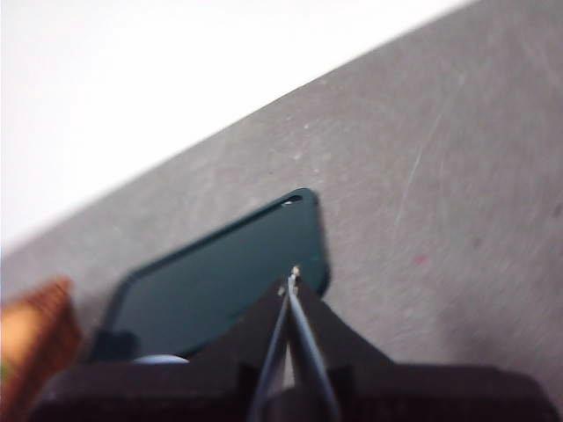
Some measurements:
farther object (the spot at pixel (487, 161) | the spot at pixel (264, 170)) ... The spot at pixel (264, 170)
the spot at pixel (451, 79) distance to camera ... 48 centimeters
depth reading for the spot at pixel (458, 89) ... 45 centimeters
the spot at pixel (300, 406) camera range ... 9 centimeters
